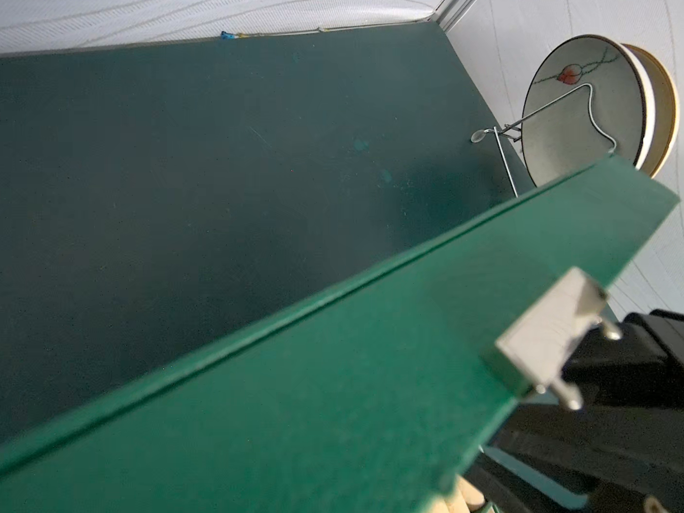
camera-to-spot at pixel column 25, row 2 distance ... 19.4 centimeters
camera-to-spot at pixel column 201, row 286 distance ... 22.9 centimeters
camera-to-spot at pixel column 533, row 144 distance ... 46.0 centimeters
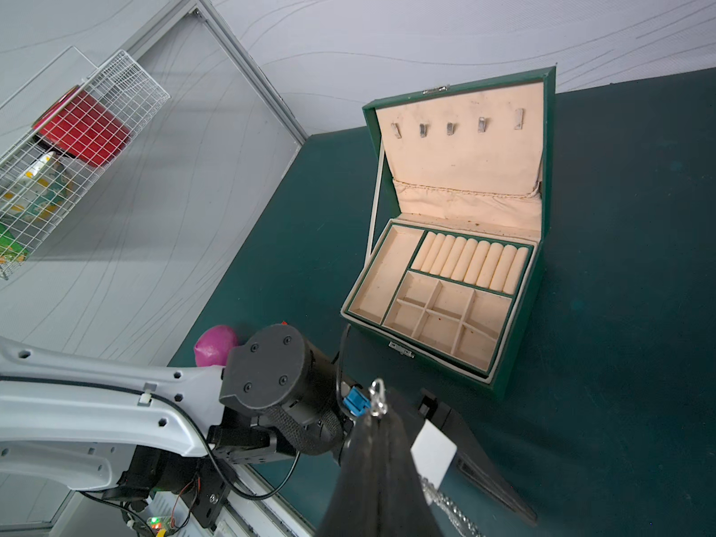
camera-to-spot at pixel column 706, row 450 distance ... 25.3 centimeters
camera-to-spot at pixel column 161, row 70 distance ... 65.7 centimeters
camera-to-spot at pixel column 561, row 232 distance ... 41.0 centimeters
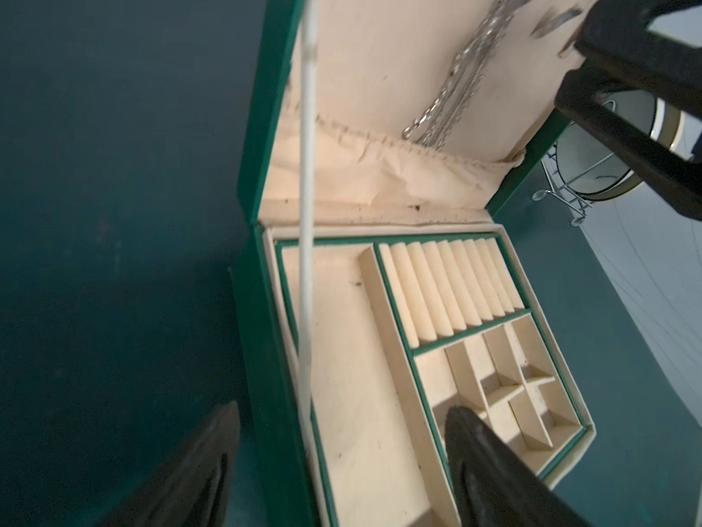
camera-to-spot at pixel column 119, row 124 distance ... 18.2 centimeters
camera-to-spot at pixel column 63, row 249 distance ... 14.5 centimeters
camera-to-spot at pixel column 419, row 232 distance ... 21.0 centimeters
